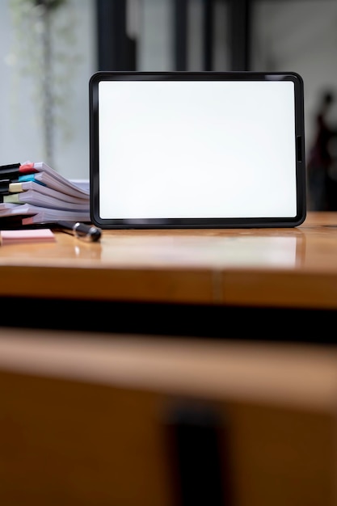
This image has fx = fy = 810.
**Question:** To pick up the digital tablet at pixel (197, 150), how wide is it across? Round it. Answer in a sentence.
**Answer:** For the digital tablet at pixel (197, 150), the width is 26 cm.

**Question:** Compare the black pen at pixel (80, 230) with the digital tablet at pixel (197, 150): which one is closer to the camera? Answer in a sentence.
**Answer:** Out of the black pen at pixel (80, 230) and the digital tablet at pixel (197, 150), closest to the camera is the black pen.

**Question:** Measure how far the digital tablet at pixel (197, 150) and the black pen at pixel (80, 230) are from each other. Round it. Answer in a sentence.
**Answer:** A straight line from the digital tablet at pixel (197, 150) to the black pen at pixel (80, 230) would be 21 cm long.

